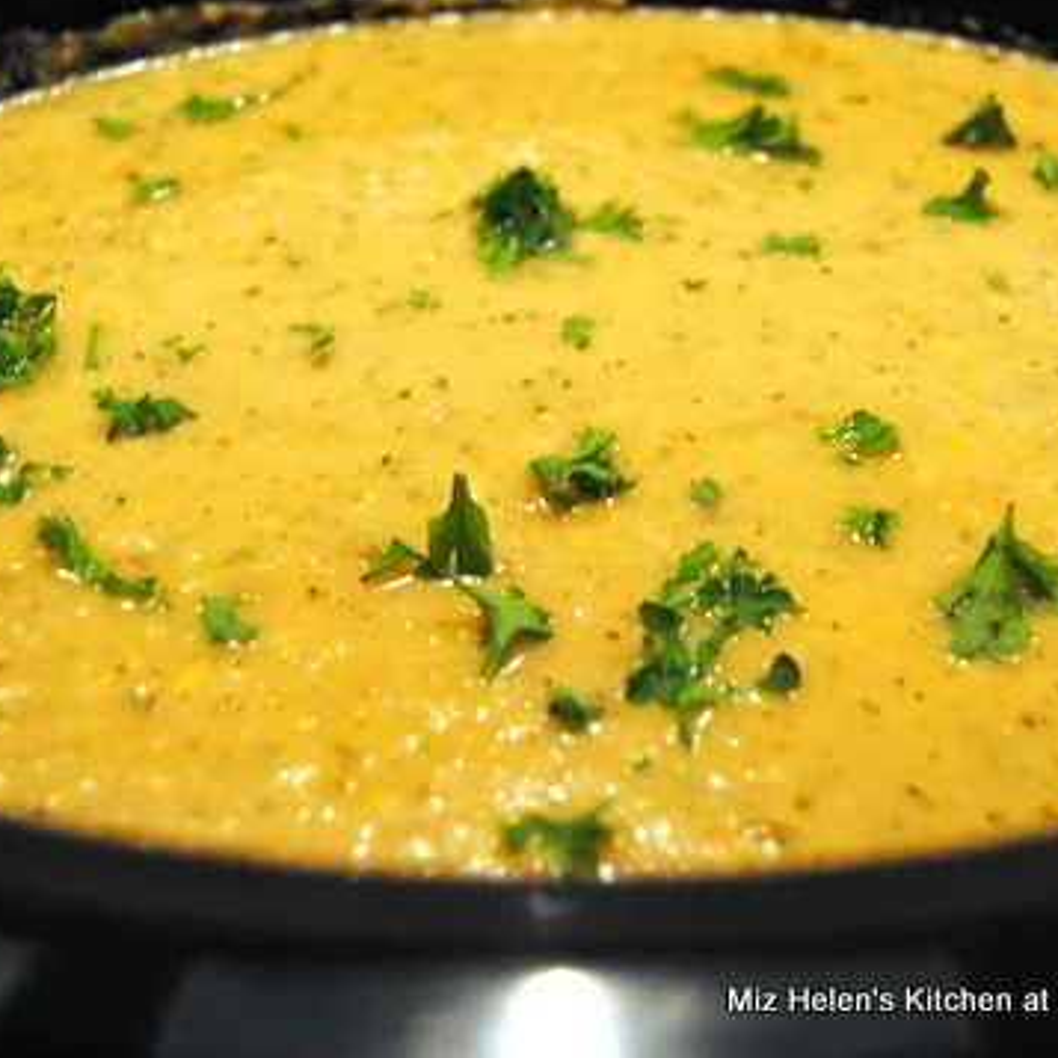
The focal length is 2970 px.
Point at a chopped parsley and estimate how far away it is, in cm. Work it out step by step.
Position in the image: (700, 629)
Edge pixels: (647, 703), (748, 555)
Size in pixels = sqrt((748 - 647)**2 + (703 - 555)**2) = 179 px
Actual size ~ 2.4 cm
Distance from the camera = focal length * actual size / size in pixels = 2970 * 2.4 / 179 = 39.8 cm
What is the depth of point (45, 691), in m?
0.384
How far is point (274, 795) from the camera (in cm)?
36.9
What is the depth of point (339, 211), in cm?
49.2
